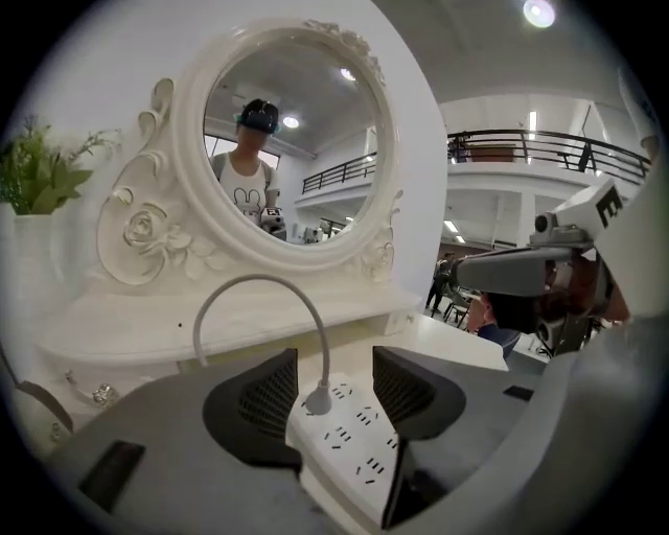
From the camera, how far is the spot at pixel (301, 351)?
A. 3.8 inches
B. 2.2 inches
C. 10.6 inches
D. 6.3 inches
C
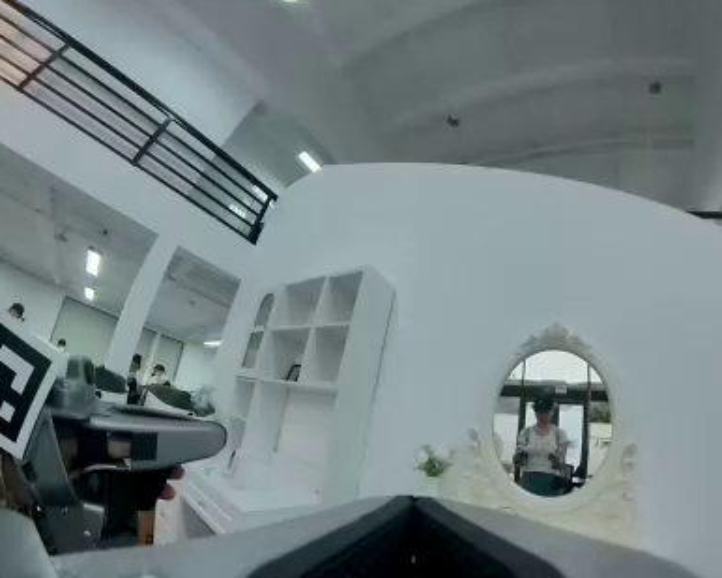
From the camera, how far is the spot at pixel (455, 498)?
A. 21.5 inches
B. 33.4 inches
B
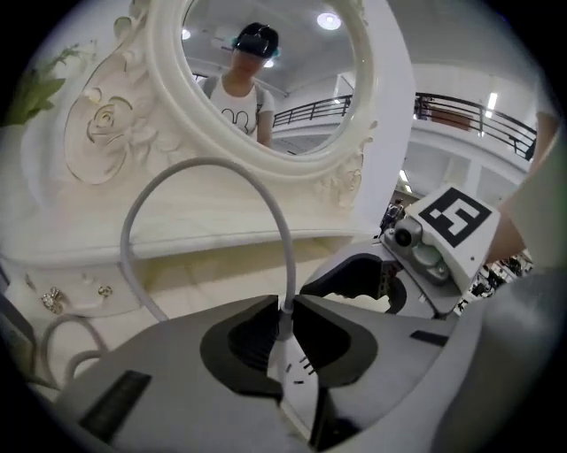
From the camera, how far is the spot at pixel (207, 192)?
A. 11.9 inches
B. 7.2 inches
B
